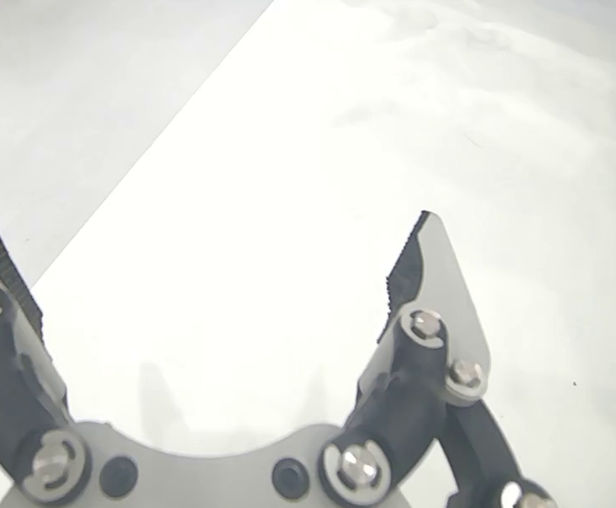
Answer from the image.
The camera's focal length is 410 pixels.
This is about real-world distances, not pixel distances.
est. distance pixel (0, 65) to pixel (300, 218):
60 inches
pixel (0, 65) camera depth:
47 inches
depth to pixel (580, 87):
22 inches
pixel (597, 369) camera distance:
15 inches
pixel (124, 95) or pixel (607, 316) farther away:
pixel (124, 95)
distance from camera to pixel (300, 218):
15 inches
measured depth of pixel (535, 424):
13 inches
